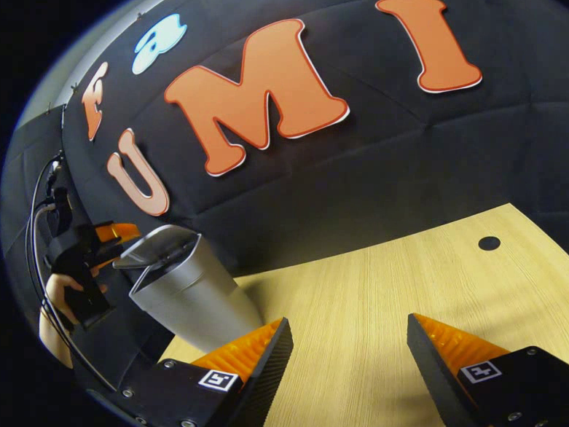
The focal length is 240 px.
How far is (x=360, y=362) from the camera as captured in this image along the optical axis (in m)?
0.303

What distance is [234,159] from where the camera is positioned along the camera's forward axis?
1.690ft

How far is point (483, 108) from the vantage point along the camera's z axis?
30.3 centimetres

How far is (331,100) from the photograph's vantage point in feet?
1.309

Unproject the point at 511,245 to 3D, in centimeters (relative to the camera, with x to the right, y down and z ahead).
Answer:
(46.6, 7.5, 31.0)

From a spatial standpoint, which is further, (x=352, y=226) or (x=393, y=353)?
(x=352, y=226)

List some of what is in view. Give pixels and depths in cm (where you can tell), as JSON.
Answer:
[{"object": "wooden desktop", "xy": [426, 293], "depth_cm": 36.4}, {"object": "grey bin", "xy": [189, 296]}]

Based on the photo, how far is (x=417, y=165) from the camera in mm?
432

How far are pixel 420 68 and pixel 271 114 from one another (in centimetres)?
31.7

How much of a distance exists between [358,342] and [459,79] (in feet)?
2.023

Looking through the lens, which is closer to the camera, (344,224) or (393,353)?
(393,353)

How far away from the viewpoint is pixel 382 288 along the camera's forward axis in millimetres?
444

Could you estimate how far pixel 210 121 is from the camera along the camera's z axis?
1.537 feet

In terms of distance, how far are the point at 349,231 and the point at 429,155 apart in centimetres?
28.6

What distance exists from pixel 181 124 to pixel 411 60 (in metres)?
0.520

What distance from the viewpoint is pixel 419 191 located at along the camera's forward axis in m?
0.465

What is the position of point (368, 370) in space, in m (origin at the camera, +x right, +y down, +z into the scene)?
(0.117, 0.291, 0.281)
